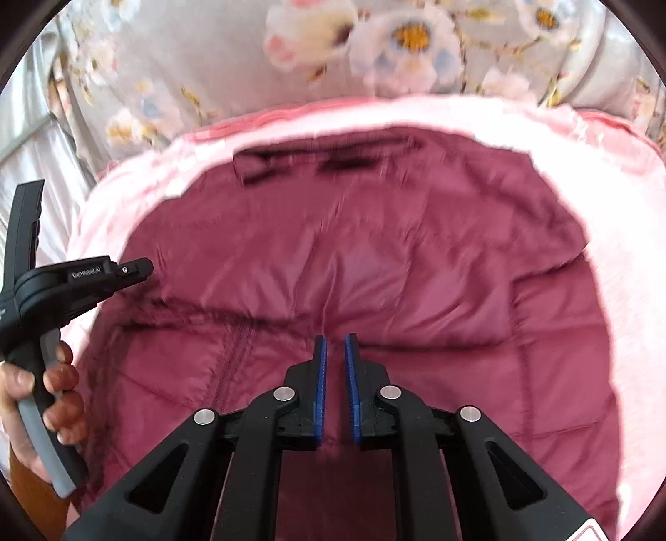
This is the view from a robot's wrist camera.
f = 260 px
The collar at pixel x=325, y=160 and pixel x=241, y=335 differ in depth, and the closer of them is pixel x=241, y=335.
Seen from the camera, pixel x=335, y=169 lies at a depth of 10.4 inches.
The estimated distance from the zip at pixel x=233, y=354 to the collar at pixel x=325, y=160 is 9.3 inches.
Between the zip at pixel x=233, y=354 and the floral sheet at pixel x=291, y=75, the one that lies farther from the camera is the floral sheet.
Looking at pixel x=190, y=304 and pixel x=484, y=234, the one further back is pixel x=190, y=304.
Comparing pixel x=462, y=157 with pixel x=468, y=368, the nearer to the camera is pixel x=468, y=368.
